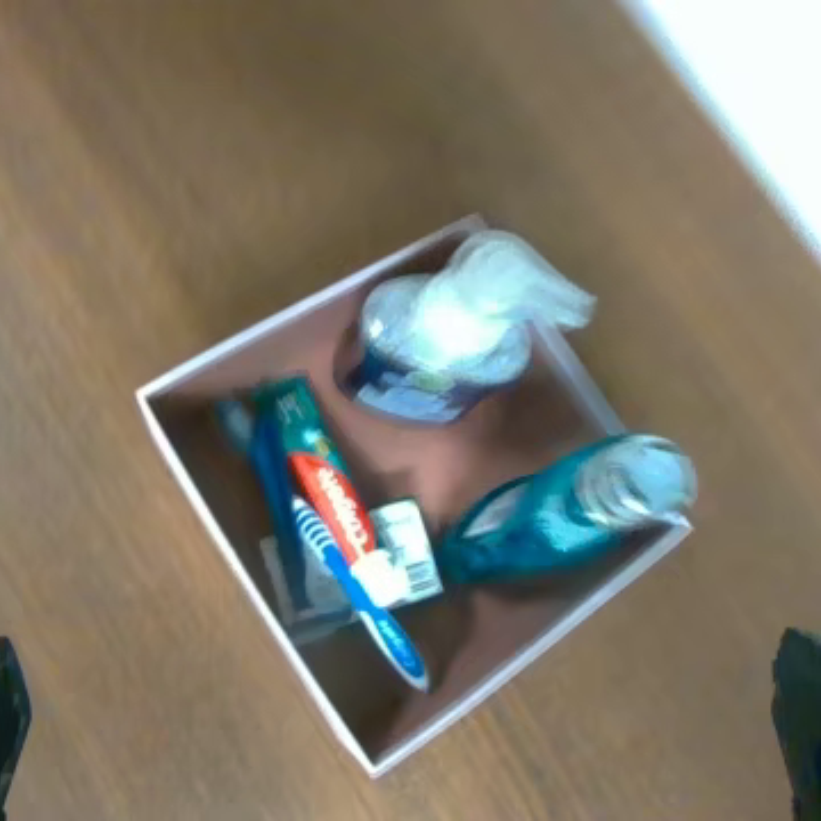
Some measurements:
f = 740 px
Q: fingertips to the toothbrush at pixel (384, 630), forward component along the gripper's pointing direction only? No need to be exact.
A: 21 cm
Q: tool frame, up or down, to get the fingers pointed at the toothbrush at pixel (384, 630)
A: down
